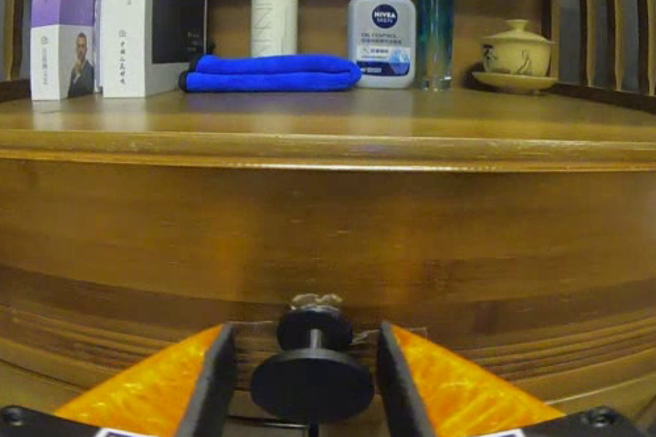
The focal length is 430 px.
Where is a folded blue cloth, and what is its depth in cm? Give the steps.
Location: (271, 73)
Edge pixels: (186, 73), (360, 73)
Size in the image = 360 - 186 = 174 px
Physical size: about 13.4 cm
Distance = focal length * physical size / size in the image = 430 * 13.4 / 174 = 33.1 cm
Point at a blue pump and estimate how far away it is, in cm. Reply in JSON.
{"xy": [383, 28], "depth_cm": 35.7}
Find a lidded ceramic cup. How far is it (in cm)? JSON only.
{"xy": [517, 54], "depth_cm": 36.8}
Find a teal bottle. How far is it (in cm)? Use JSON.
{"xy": [435, 20], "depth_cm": 37.4}
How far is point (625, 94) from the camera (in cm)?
30.2
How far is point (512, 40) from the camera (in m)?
0.366
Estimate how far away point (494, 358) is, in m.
0.152
